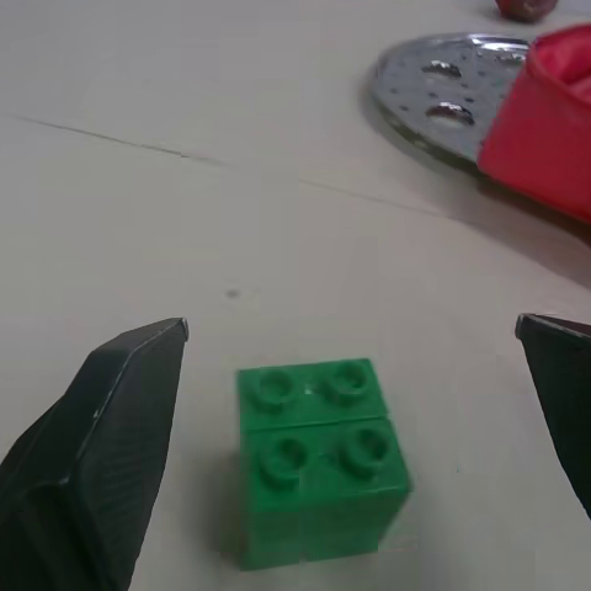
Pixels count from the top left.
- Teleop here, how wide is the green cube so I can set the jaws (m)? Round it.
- around 0.03 m
